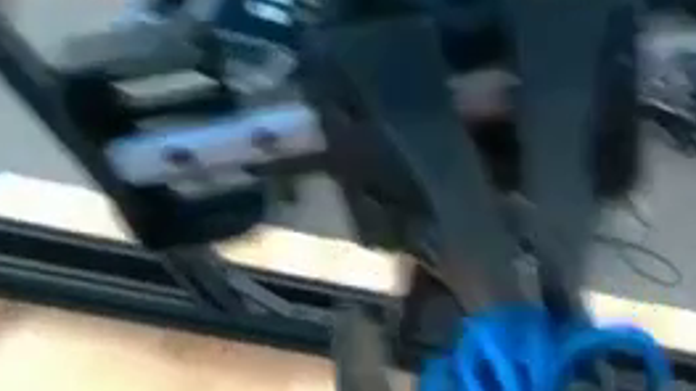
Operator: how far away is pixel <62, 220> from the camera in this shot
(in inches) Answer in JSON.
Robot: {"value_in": 28}
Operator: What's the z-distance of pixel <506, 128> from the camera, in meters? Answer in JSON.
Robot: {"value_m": 0.21}
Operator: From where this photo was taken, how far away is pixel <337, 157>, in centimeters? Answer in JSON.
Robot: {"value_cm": 20}
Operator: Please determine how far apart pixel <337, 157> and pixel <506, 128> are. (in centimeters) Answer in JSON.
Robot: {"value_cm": 4}
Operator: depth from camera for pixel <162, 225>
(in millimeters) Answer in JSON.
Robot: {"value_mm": 232}
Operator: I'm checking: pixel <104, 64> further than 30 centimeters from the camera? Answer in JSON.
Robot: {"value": false}
